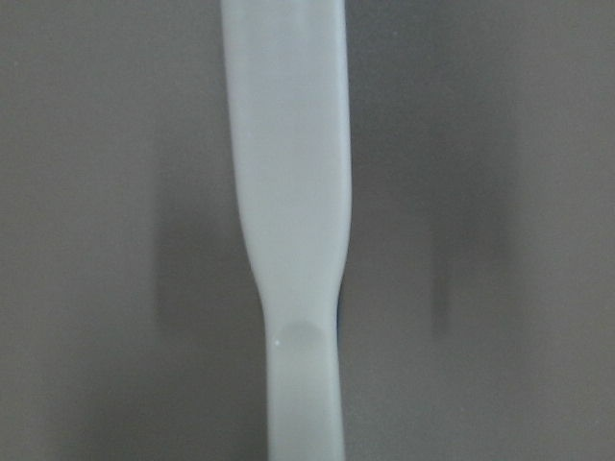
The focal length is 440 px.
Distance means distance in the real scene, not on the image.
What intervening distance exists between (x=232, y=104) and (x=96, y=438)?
163 millimetres

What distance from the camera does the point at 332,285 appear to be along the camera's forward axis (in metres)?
0.19

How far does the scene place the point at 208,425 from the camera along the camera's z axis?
20.3 cm

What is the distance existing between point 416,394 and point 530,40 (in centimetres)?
16.4

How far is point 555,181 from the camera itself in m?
0.20

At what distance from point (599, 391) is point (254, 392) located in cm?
15.8

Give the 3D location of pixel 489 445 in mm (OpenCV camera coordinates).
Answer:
(83, 100, 204)

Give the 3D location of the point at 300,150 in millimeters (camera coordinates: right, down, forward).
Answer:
(-3, -33, 184)

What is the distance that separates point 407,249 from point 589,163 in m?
0.09

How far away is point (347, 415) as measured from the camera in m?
0.20

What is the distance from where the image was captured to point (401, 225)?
0.20m

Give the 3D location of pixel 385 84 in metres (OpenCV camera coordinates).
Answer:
(0.033, -0.063, 0.193)

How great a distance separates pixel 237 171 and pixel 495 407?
0.16 meters

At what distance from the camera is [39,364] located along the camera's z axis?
0.656ft

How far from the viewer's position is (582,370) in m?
0.20

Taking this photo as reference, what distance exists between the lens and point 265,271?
0.19 m

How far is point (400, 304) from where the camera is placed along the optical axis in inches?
7.84

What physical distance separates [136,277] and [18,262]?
5.3cm
